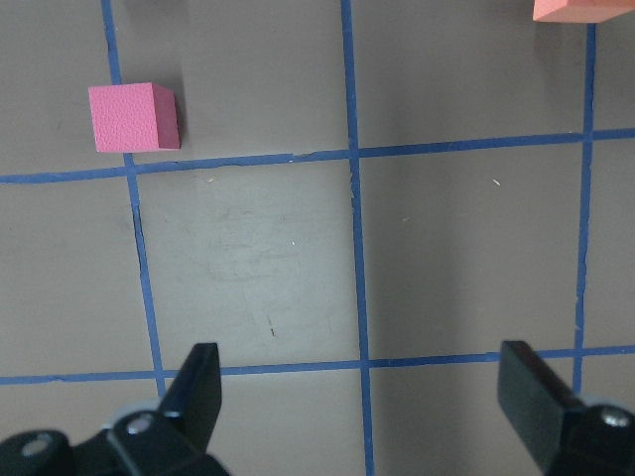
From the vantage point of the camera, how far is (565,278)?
49.5 centimetres

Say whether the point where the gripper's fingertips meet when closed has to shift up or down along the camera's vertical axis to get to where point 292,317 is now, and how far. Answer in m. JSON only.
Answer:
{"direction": "down", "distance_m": 0.052}

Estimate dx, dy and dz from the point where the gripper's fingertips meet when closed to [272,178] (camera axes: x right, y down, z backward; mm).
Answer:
(-67, -99, -326)

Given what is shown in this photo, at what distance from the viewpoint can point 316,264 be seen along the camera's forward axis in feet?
1.65

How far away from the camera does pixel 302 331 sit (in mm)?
518

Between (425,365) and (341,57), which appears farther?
(425,365)

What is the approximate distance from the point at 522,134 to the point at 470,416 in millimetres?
317

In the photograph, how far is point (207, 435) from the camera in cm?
13.0

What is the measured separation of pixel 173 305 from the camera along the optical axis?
51.7 cm

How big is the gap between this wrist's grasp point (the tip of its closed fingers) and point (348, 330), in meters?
0.36

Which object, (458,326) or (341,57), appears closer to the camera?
(341,57)

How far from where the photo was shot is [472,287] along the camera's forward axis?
50.1cm

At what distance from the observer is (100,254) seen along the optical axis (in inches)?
20.01

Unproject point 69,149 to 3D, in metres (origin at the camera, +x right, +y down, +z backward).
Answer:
(-0.268, -0.091, -0.487)

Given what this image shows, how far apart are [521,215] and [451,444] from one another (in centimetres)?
27.6

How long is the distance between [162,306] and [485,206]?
0.37m

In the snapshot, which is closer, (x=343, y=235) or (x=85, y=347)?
(x=343, y=235)

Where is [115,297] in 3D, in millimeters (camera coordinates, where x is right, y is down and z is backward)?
(-234, 68, -518)

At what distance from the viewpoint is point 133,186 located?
1.615ft

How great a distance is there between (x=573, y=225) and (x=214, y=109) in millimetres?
390

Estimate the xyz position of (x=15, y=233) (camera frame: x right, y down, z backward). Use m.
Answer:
(-0.340, -0.003, -0.507)

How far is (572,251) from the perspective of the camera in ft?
1.60

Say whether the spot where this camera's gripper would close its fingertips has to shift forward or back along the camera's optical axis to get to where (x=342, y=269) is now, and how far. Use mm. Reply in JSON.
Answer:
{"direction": "forward", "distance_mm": 343}

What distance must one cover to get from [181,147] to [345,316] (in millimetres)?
252

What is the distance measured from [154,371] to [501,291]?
0.40 m
